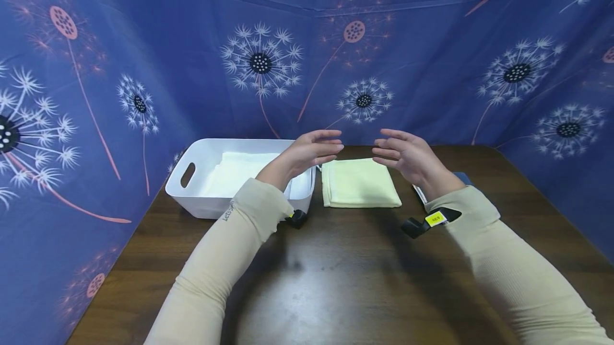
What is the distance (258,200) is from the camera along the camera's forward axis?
0.305 meters

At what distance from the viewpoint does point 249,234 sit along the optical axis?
0.969 feet

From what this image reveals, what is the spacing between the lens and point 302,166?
14.27 inches

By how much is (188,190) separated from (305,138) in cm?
31.8

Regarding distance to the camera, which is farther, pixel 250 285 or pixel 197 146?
pixel 197 146

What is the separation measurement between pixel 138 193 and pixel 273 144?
1.142ft

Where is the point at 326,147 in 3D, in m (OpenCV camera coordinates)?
(0.041, -0.047, 0.366)

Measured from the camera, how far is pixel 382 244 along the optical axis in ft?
1.587

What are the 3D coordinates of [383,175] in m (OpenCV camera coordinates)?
(0.225, 0.008, 0.610)

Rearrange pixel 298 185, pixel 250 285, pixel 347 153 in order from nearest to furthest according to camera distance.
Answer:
pixel 250 285 → pixel 298 185 → pixel 347 153

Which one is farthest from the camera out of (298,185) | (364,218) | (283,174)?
(298,185)

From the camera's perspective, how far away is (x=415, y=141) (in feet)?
1.205

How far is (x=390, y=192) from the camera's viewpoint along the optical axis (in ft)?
1.848

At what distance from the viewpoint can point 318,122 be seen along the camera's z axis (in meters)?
0.655

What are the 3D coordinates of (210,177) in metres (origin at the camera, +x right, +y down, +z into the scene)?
(-0.236, 0.012, 0.576)

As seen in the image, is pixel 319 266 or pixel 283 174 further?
pixel 319 266

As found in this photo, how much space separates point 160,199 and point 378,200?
547 millimetres

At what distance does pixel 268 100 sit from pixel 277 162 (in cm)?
32.3

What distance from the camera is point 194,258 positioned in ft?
0.882

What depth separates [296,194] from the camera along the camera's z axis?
57.7cm

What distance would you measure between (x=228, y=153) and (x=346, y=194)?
33.2cm

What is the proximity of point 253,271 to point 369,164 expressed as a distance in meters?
0.439

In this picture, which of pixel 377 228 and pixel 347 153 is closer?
pixel 377 228
